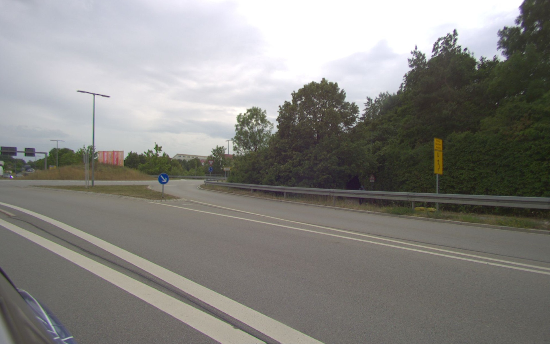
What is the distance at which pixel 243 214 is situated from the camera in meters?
9.94

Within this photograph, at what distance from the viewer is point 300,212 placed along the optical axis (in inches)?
435

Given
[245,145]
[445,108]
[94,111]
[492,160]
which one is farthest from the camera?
[245,145]

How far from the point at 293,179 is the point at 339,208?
6.16 m

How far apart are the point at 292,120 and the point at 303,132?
10.9ft

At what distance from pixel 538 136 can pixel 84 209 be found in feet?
60.6

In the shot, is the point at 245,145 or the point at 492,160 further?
the point at 245,145

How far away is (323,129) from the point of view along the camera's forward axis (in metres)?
19.1

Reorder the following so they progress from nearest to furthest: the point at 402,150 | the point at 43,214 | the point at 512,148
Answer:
the point at 43,214
the point at 512,148
the point at 402,150

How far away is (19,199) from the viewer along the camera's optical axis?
15597 mm

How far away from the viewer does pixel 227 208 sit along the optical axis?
1173cm

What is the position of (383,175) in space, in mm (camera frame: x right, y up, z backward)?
(9119, -312, -23121)

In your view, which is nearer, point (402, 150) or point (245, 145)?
point (402, 150)

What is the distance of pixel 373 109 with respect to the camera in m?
50.2

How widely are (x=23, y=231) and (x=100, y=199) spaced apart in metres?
8.34

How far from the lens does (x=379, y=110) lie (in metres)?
50.6

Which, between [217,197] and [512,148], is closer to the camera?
[512,148]

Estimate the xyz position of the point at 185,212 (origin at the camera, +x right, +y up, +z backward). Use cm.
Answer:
(-309, -148, -1037)

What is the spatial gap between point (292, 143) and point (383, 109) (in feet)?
93.0

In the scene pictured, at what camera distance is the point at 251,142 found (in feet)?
100

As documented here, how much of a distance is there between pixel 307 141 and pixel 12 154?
82.8 m

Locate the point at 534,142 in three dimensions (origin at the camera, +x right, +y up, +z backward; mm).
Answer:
(10578, 1135, -11474)

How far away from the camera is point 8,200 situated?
50.1 ft
